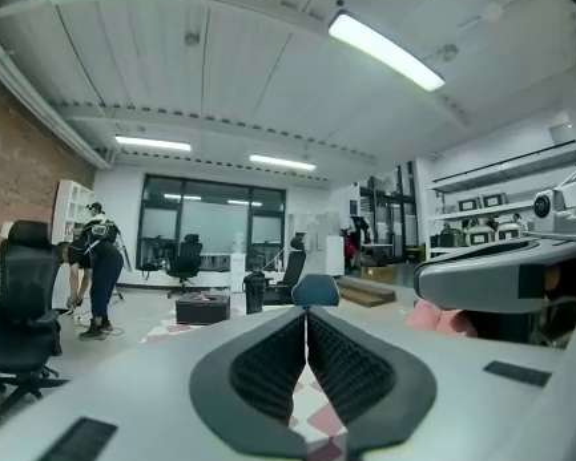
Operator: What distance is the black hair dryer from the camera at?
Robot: not in frame
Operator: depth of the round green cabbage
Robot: round green cabbage not found
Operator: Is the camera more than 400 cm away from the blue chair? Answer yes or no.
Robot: no
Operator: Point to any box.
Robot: [204, 310]
